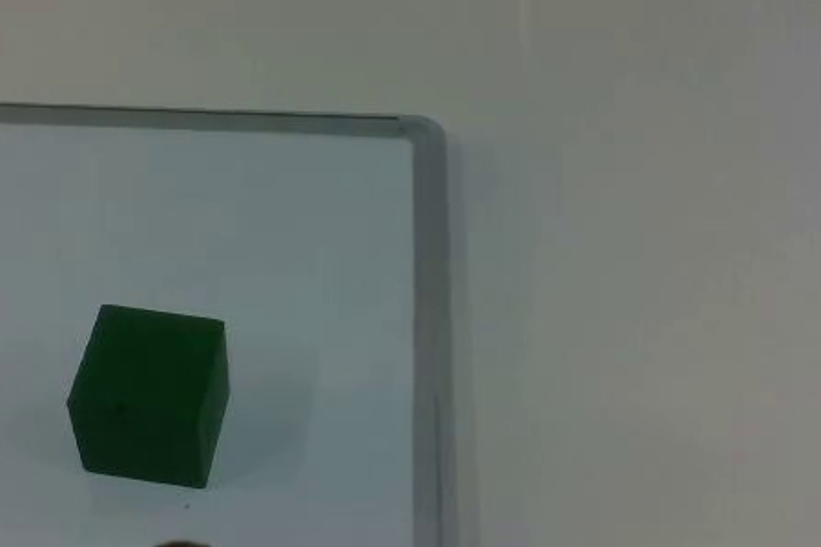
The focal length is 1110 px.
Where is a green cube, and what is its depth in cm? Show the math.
Position in the image: (148, 394)
Opposite edges: (136, 478), (161, 312)
Span in the image = sqrt((161 - 136)**2 + (478 - 312)**2) = 168 px
Physical span ~ 6.5 cm
Depth = focal length * physical span / span in the image = 1110 * 6.5 / 168 = 42.9 cm
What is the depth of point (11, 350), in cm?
48.0
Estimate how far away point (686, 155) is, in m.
0.55
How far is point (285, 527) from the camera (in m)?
0.42
